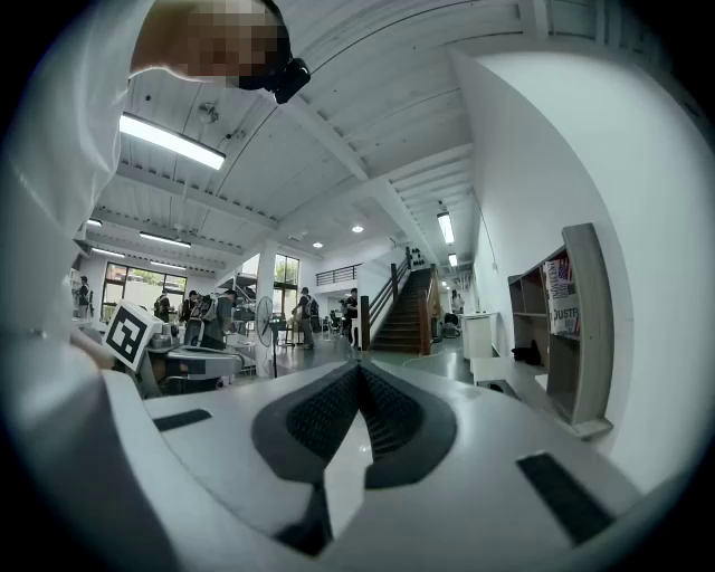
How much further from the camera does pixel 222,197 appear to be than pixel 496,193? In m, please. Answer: 0.89 meters
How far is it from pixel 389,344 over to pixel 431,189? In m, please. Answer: 3.25 meters
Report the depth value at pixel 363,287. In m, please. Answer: 4.12 meters
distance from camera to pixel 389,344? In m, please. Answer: 3.73 meters
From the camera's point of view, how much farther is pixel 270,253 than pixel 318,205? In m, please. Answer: 0.81 meters
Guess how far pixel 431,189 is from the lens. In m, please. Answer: 2.25 meters
